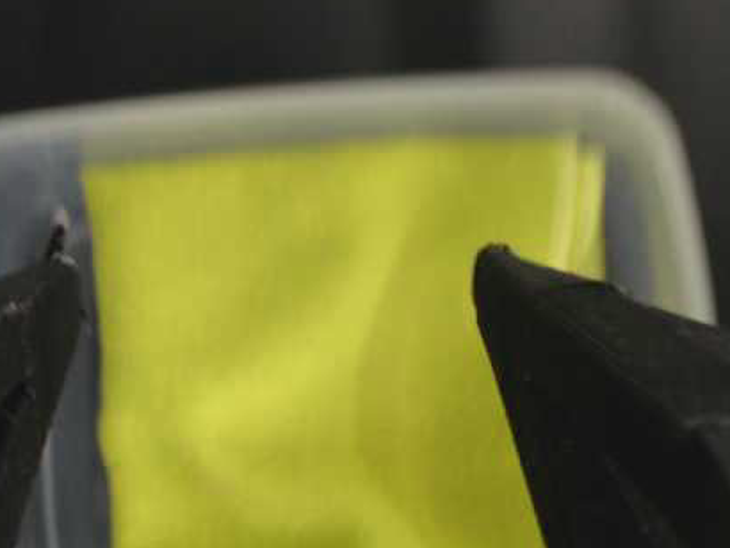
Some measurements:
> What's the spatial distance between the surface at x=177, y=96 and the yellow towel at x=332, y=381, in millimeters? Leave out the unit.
127
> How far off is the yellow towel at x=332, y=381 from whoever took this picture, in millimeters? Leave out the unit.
314
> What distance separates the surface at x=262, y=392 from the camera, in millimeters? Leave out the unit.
312
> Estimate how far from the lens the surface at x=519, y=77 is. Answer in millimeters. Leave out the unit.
386
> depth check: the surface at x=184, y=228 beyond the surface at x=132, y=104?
No
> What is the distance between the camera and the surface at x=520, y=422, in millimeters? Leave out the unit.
148
